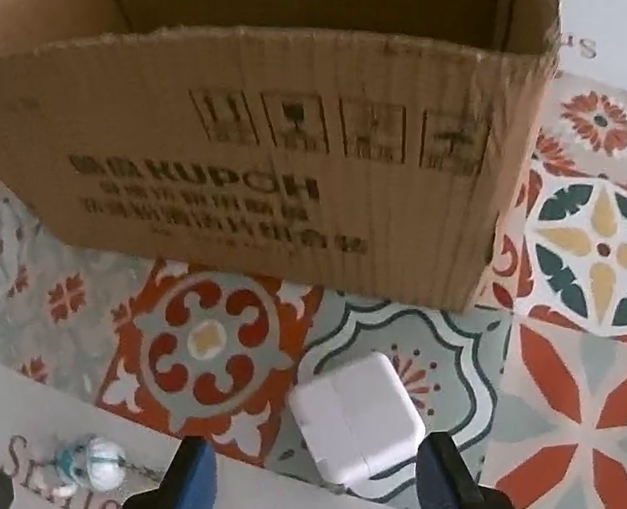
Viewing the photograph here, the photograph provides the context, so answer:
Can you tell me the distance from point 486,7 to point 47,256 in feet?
0.92

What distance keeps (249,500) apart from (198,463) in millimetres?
112

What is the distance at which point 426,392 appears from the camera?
0.709ft

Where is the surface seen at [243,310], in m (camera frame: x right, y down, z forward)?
(-0.034, 0.027, 0.247)

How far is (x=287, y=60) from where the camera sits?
11.9 centimetres

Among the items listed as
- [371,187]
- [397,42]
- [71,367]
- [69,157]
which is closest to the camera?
[397,42]

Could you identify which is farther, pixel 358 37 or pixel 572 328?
pixel 572 328

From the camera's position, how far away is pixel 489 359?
8.64 inches

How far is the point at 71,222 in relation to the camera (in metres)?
0.25

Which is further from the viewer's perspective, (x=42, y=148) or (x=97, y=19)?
(x=97, y=19)

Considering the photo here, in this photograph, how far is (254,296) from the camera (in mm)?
250

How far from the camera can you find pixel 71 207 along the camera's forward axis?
0.23 meters

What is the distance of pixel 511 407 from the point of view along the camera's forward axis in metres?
0.21

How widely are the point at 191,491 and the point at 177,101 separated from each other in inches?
4.16

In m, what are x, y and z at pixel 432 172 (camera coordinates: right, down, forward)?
(0.034, -0.024, 0.143)

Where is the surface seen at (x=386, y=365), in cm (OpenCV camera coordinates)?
(2.9, 4.3, 19.7)

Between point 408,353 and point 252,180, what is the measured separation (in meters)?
0.11

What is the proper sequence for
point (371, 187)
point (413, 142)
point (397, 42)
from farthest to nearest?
point (371, 187) > point (413, 142) > point (397, 42)

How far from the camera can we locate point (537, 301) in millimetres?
231

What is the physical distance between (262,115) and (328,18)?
0.16 metres

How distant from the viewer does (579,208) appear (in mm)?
254

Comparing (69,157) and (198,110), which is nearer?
(198,110)

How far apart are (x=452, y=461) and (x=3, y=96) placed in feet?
0.61
